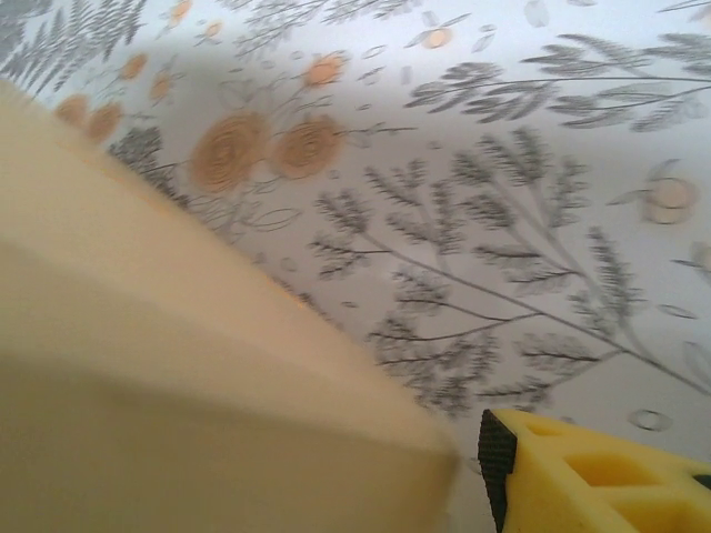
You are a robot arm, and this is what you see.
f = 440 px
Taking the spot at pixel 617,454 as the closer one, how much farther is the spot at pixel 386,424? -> 4.3 centimetres.
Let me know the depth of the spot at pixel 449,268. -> 12.8 centimetres.
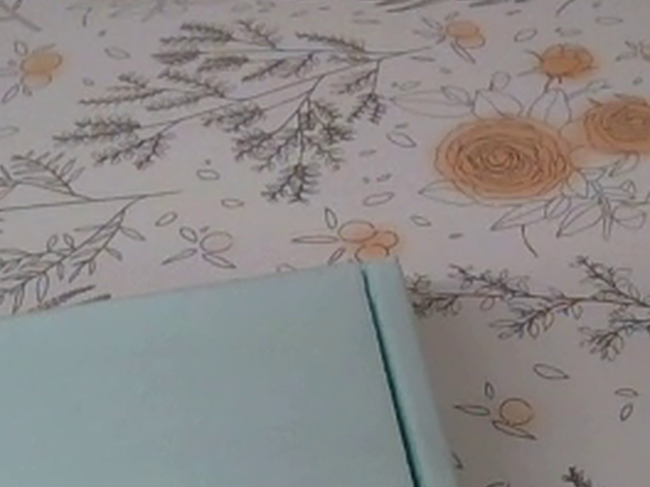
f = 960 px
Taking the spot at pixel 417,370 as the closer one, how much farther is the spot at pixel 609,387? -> 4.6 centimetres.
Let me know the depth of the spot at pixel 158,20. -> 35.0 centimetres.
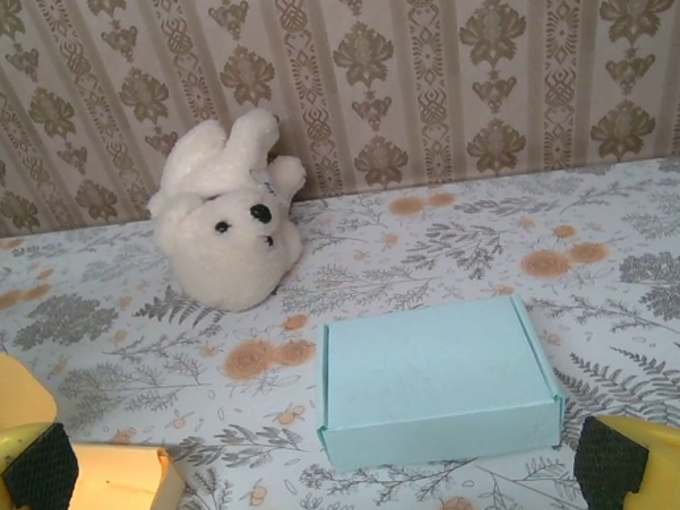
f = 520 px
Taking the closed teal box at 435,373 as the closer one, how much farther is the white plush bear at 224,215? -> 12.8 centimetres.
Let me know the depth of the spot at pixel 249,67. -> 60.7 centimetres.
